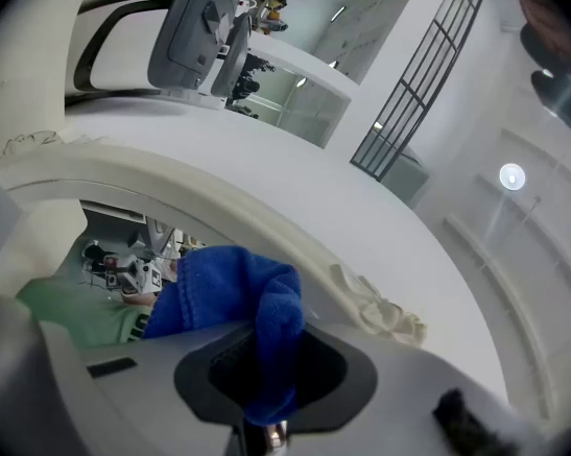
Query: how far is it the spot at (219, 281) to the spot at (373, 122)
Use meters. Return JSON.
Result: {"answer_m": 2.753}
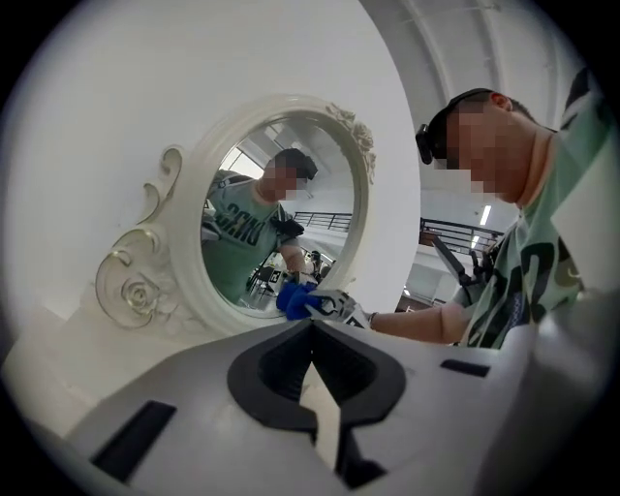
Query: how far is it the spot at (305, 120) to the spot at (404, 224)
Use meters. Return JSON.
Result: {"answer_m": 0.974}
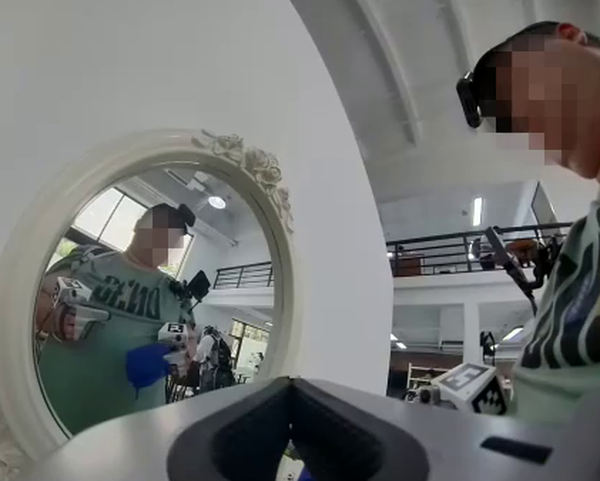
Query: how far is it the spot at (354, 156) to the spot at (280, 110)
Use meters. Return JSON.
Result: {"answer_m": 0.831}
